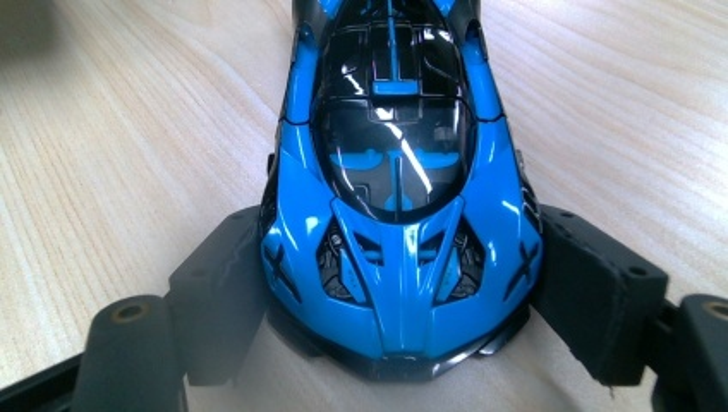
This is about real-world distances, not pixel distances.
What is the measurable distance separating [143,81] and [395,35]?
115 millimetres

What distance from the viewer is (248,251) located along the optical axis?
0.245 ft

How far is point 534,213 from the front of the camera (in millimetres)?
77

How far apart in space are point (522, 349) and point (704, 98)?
0.122m

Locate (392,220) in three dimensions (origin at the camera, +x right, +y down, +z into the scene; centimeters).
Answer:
(0.6, 0.3, 7.4)

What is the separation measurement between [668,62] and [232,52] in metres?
0.176

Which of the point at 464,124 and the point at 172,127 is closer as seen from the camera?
the point at 464,124

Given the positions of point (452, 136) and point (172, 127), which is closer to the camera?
point (452, 136)

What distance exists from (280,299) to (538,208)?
0.187 ft

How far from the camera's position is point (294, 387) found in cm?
9.3

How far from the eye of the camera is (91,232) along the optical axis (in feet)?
0.377

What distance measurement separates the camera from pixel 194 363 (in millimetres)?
65

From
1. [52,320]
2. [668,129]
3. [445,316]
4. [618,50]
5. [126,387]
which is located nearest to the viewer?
[126,387]

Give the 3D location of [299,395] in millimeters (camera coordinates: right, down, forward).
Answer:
(-16, 47, 92)

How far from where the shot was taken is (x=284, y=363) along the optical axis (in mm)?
95

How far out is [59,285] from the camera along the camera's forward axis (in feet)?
0.349

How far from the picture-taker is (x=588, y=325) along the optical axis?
68 mm
